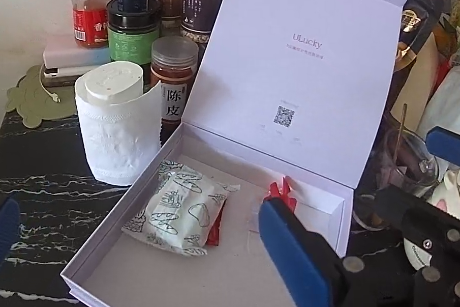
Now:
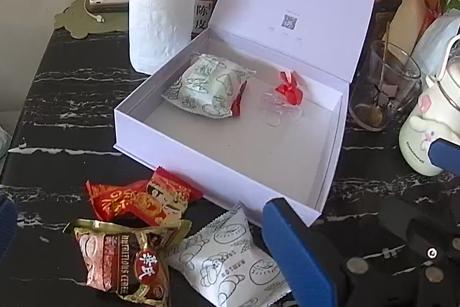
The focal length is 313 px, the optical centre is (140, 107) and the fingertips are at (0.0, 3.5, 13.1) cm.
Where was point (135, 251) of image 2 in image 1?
out of view
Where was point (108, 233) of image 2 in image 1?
out of view
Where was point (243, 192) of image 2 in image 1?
out of view
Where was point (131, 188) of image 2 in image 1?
out of view
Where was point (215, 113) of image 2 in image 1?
[187, 253]
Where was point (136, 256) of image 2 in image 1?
out of view
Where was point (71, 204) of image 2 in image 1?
out of view
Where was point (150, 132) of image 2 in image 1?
[100, 303]
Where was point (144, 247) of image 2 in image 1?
out of view
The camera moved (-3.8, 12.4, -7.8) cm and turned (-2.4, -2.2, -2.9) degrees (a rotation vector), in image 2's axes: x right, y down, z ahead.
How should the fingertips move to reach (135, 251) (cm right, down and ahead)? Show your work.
In image 1: out of view, so can't triangulate
Estimated depth ≈ 22.1 cm
Right of the camera ≈ -0.4 cm
Down from the camera ≈ 11.0 cm
Offset = (right, down, depth) - fingertips = (-0.4, 11.0, 22.1) - (0.0, 3.5, 13.1) = (-0.4, 7.5, 9.0) cm
Would closing now pinch that exact spot? no
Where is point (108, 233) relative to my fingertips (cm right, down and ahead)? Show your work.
In image 1: out of view, so can't triangulate
Estimated depth ≈ 23.3 cm
Right of the camera ≈ -2.6 cm
Down from the camera ≈ 10.0 cm
Offset = (right, down, depth) - fingertips = (-2.6, 10.0, 23.3) - (0.0, 3.5, 13.1) = (-2.6, 6.5, 10.2) cm
Would closing now pinch that exact spot? no
